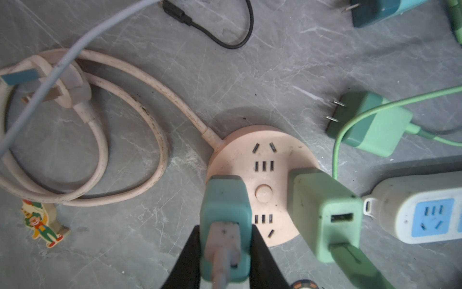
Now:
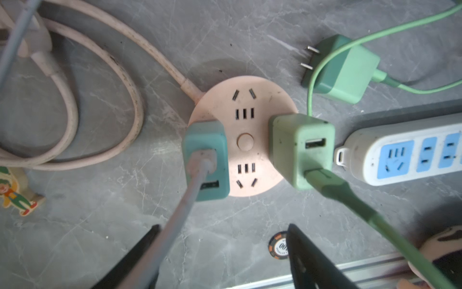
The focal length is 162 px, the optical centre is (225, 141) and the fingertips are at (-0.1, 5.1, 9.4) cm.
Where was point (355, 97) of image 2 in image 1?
[386, 151]
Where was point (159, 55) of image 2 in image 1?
[183, 106]
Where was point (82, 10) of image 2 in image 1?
[118, 67]
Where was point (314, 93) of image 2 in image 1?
[340, 143]
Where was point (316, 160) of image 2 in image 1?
[342, 234]
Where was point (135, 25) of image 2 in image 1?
[166, 77]
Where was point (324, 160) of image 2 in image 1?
[351, 235]
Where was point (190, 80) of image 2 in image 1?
[211, 129]
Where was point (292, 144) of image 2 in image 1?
[316, 216]
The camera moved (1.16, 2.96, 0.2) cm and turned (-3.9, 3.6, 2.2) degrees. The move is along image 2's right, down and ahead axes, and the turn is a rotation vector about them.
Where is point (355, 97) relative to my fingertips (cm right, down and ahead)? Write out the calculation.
Match in image 1: (386, 151)
Lens distortion: small
With the camera's turn undone = (386, 151) rotated by (3.9, -3.6, -2.2) degrees = (367, 134)
Shift in y = 134 - 97 = 37 px
Pixels from centre = 134 - 141 = -7 px
Depth = (focal length * move down - pixels from centre * move ahead) / shift = (162 * 2.96 - (-7) * 0.2) / 37 = (479.52 - (-1.4)) / 37 = 480.92 / 37 = 13.0 cm
Right of the camera ≈ 10.5 cm
Down from the camera ≈ -3.3 cm
From the fingertips = (right, down, depth) - fingertips = (10.5, -3.3, 13.0) - (-0.1, 5.1, 9.4) = (10.6, -8.4, 3.6) cm
Is that point where the fingertips would close? no
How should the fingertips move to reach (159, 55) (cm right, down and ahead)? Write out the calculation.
Match in image 1: (183, 106)
Lens distortion: small
With the camera's turn undone = (183, 106) rotated by (3.9, -3.6, -2.2) degrees = (170, 95)
Shift in y = 95 - 55 = 40 px
Pixels from centre = 95 - 141 = -46 px
Depth = (focal length * move down - pixels from centre * move ahead) / shift = (162 * 2.96 - (-46) * 0.2) / 40 = (479.52 - (-9.2)) / 40 = 488.72 / 40 = 12.2 cm
Right of the camera ≈ -4.9 cm
Down from the camera ≈ -6.0 cm
From the fingertips = (right, down, depth) - fingertips = (-4.9, -6.0, 12.2) - (-0.1, 5.1, 9.4) = (-4.8, -11.1, 2.8) cm
Is that point where the fingertips would close? no
